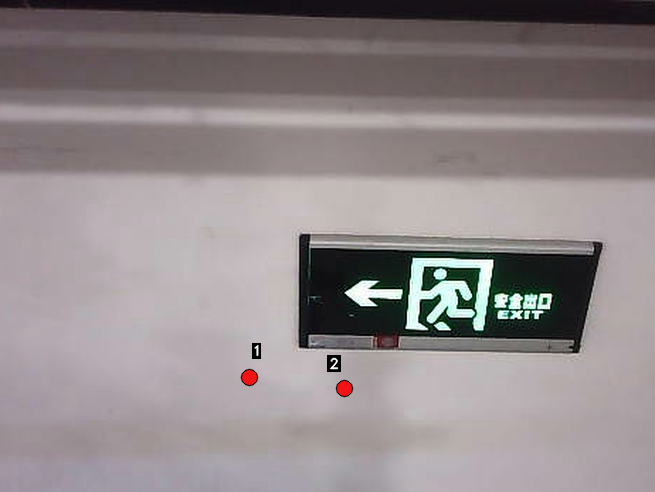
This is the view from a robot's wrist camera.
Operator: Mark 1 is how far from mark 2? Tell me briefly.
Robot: Around 0.092 meters, point to point.
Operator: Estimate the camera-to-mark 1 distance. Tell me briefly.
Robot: Roughly 0.591 meters from the viewpoint.
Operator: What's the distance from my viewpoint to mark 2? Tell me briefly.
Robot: About 0.610 meters from the camera.
